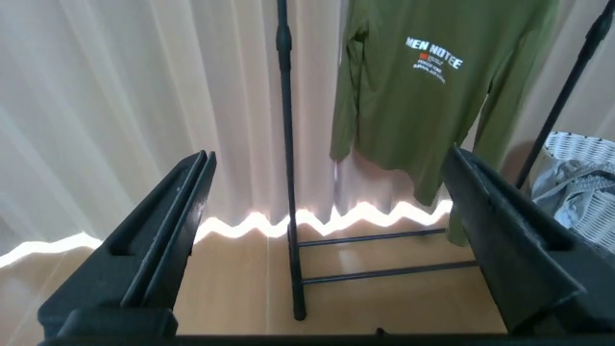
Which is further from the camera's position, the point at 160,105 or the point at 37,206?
the point at 37,206

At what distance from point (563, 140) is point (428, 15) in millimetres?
720

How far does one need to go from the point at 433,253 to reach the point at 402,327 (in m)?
0.331

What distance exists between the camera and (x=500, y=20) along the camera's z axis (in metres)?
0.571

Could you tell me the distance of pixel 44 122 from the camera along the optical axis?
957 millimetres

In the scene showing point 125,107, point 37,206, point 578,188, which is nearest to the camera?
point 578,188

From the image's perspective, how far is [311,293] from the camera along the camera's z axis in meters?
1.100

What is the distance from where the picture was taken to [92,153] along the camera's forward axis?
3.440 feet

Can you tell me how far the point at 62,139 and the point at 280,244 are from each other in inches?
32.47

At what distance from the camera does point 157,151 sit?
41.70 inches

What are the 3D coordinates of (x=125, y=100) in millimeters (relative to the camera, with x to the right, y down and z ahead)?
(-530, -212, 930)

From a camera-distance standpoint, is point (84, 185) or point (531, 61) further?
point (84, 185)

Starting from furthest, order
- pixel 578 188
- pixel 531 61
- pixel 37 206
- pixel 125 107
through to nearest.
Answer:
pixel 37 206 → pixel 125 107 → pixel 578 188 → pixel 531 61

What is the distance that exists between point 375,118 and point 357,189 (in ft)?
1.393

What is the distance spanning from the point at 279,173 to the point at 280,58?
50.6 cm

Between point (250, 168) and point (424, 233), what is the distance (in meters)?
0.733

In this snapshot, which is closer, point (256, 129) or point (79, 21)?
point (79, 21)

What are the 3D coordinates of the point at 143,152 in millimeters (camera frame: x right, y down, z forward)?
(-541, -66, 1058)

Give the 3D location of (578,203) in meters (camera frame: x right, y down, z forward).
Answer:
(0.691, 0.080, 0.785)

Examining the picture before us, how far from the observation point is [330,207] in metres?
1.271

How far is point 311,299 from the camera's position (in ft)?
3.559

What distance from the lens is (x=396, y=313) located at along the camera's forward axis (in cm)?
103.6

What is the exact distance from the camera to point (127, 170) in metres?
1.105
